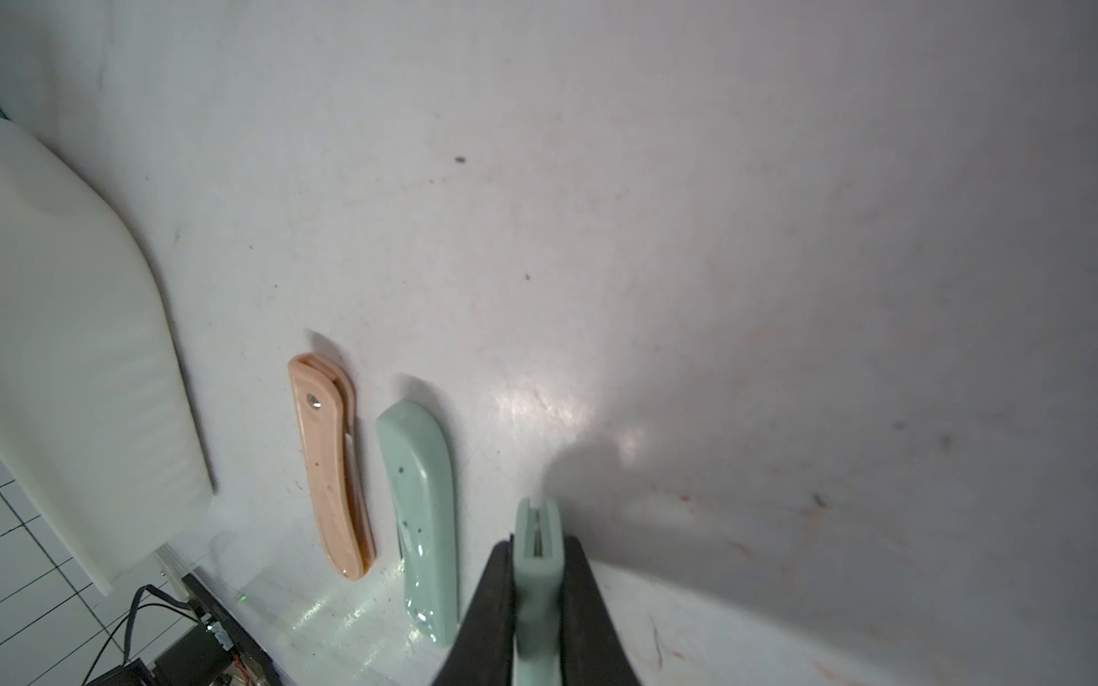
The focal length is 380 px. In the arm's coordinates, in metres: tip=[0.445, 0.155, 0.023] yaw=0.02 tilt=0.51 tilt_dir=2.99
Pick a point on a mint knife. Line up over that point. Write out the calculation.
Mint knife: pixel (425, 522)
Going straight down, the gripper lands at: (550, 536)
Error right in the image ≈ -0.038 m
Error up in the image ≈ -0.007 m, after correcting for the viewing angle (in raw pixels, the point is above the landing spot)
Image right, in the arm's axes = (cos(yaw), sin(yaw)) = (cos(0.02), sin(0.02)) = (1.000, 0.020)
Image up, in the arm's axes = (-sin(yaw), cos(yaw)) = (-0.020, 1.000)
Move = error right × image right + error up × image up = -0.038 × (1.000, 0.020) + (-0.007) × (-0.020, 1.000) = (-0.038, -0.008) m
Target = tip + move = (0.445, 0.155) + (-0.038, -0.008) = (0.407, 0.147) m
Distance to move = √((-0.038)² + (-0.008)²) = 0.039 m
Lined up already (within 0.02 m)? 0.039 ≥ 0.02, so no
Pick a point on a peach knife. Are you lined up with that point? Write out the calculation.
Peach knife: pixel (331, 468)
Going straight down, the gripper lands at: (550, 536)
Error right in the image ≈ -0.083 m
Error up in the image ≈ -0.006 m, after correcting for the viewing angle (in raw pixels, the point is above the landing spot)
Image right, in the arm's axes = (cos(yaw), sin(yaw)) = (cos(0.02), sin(0.02)) = (1.000, 0.020)
Image up, in the arm's axes = (-sin(yaw), cos(yaw)) = (-0.020, 1.000)
Move = error right × image right + error up × image up = -0.083 × (1.000, 0.020) + (-0.006) × (-0.020, 1.000) = (-0.083, -0.008) m
Target = tip + move = (0.445, 0.155) + (-0.083, -0.008) = (0.362, 0.147) m
Distance to move = √((-0.083)² + (-0.008)²) = 0.083 m
Lined up (within 0.02 m)? 0.083 ≥ 0.02, so no
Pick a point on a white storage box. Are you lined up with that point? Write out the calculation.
White storage box: pixel (90, 357)
Going straight down, the gripper lands at: (550, 536)
Error right in the image ≈ -0.203 m
Error up in the image ≈ 0.016 m
Image right, in the arm's axes = (cos(yaw), sin(yaw)) = (cos(0.02), sin(0.02)) = (1.000, 0.020)
Image up, in the arm's axes = (-sin(yaw), cos(yaw)) = (-0.020, 1.000)
Move = error right × image right + error up × image up = -0.203 × (1.000, 0.020) + 0.016 × (-0.020, 1.000) = (-0.203, 0.012) m
Target = tip + move = (0.445, 0.155) + (-0.203, 0.012) = (0.242, 0.167) m
Distance to move = √((-0.203)² + 0.012²) = 0.203 m
Lined up (within 0.02 m)? 0.203 ≥ 0.02, so no
